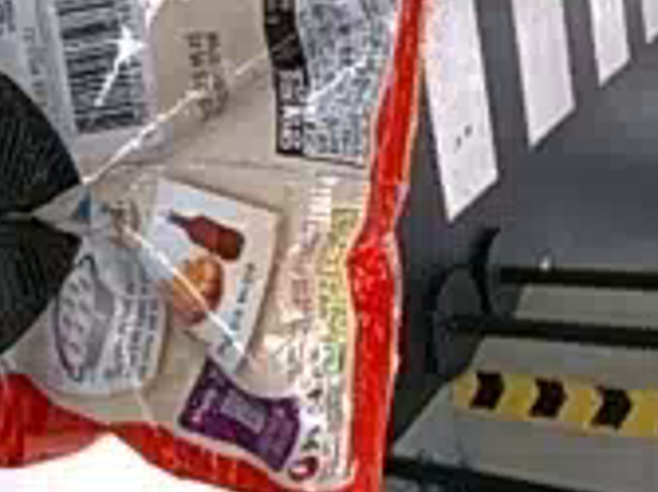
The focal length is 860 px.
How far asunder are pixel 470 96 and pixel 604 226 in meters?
1.605

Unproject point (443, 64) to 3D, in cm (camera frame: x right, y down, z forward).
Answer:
(34.3, -54.3, 252.9)

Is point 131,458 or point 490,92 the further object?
point 490,92

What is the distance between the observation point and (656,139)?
4.871m

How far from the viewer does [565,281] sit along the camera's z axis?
2764 mm

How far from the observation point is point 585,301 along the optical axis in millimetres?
3230

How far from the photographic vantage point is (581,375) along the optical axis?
99.11 inches

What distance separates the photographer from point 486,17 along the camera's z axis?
2793 millimetres

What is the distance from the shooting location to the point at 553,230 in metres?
3.418

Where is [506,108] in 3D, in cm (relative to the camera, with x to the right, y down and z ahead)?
(61.9, -48.2, 295.0)

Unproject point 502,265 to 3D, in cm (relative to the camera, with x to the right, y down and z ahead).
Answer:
(59.2, 6.5, 290.6)

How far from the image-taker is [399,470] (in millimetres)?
1822

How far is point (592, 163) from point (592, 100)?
28.4 centimetres

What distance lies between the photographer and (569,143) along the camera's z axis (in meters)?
3.568

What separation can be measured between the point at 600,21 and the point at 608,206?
0.881m

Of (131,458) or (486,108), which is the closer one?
(131,458)

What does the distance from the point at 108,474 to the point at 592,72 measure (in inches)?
143.28

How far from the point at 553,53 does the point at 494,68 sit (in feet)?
1.950

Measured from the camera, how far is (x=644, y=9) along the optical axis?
453.6 centimetres

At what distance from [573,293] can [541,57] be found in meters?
0.914
